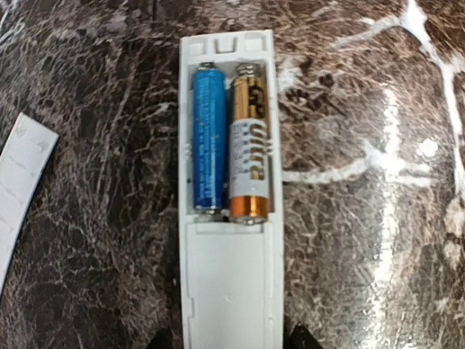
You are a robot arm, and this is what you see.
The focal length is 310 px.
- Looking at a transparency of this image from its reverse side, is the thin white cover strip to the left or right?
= right
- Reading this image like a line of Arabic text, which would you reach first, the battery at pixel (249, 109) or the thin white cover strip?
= the battery
